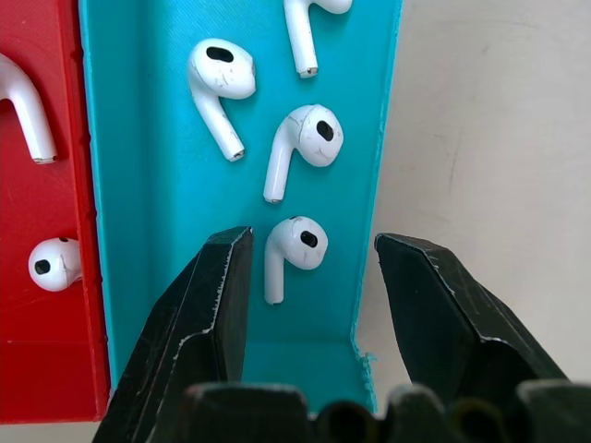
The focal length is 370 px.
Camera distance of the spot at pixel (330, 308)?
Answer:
The camera is 12.8 centimeters from the spot at pixel (330, 308).
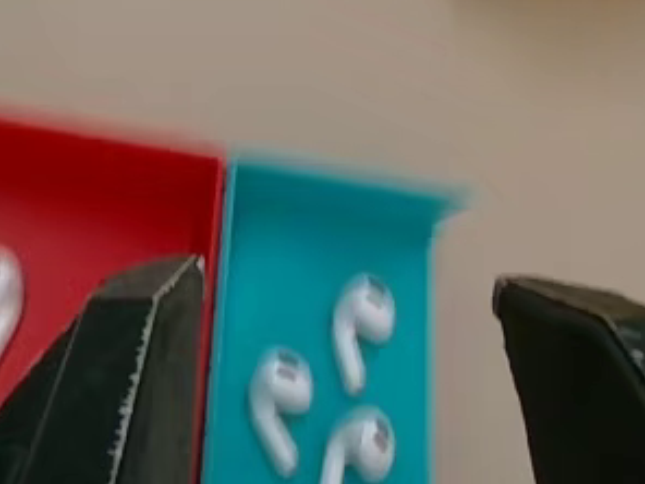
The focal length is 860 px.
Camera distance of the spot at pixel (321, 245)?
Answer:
The camera is 26.1 centimeters from the spot at pixel (321, 245).
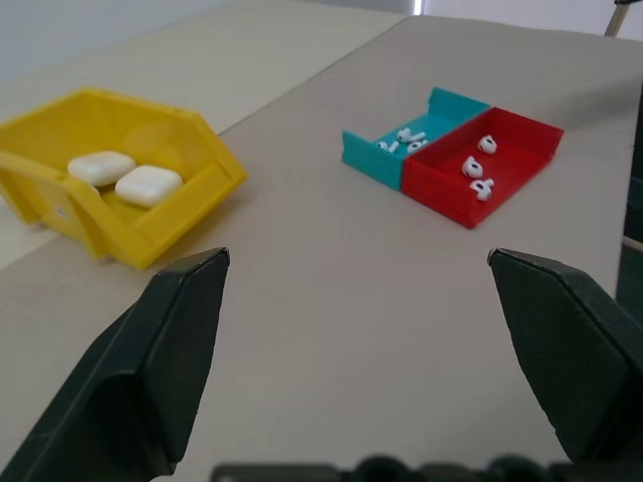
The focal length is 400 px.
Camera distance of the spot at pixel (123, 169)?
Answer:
The camera is 34.2 centimeters from the spot at pixel (123, 169).
